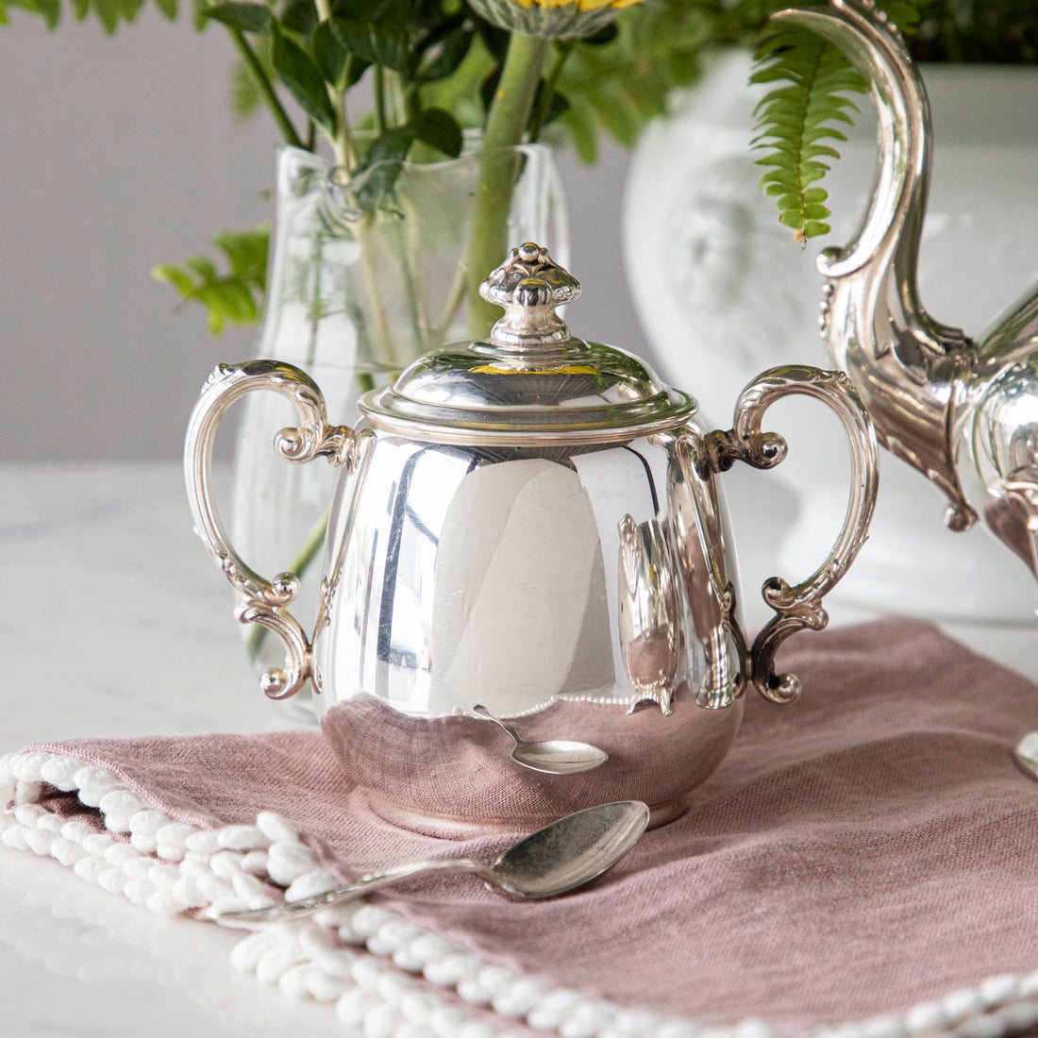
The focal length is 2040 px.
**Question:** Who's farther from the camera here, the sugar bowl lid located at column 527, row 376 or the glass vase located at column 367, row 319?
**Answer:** The glass vase

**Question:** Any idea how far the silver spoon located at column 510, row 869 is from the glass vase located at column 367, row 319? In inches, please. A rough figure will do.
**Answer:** ~8 in

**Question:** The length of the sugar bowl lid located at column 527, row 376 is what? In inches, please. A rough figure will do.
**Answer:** ~3 in

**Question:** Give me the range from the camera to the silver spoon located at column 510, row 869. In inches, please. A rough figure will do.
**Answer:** ~19 in

